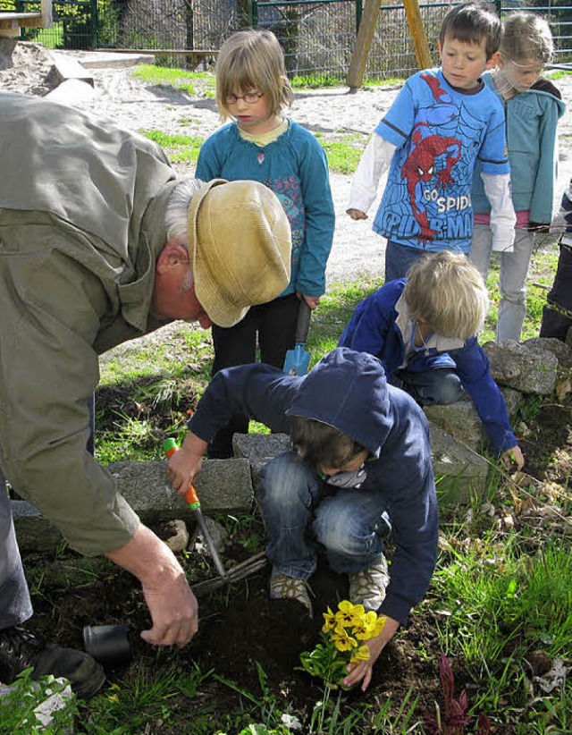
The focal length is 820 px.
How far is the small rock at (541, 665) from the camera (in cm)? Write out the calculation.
Endpoints: (526, 658), (553, 658)
Actual size ≈ 8.0 cm
Size in the image = 553 − 526 = 27 px
Distance from the camera = focal length × actual size / size in the image = 820 × 8.0 / 27 = 243.0 cm
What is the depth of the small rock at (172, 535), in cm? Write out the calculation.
Endpoints: (155, 532), (188, 532)
Actual size ≈ 11.4 cm
Size in the image = 188 − 155 = 33 px
Distance from the camera = focal length × actual size / size in the image = 820 × 11.4 / 33 = 283.3 cm
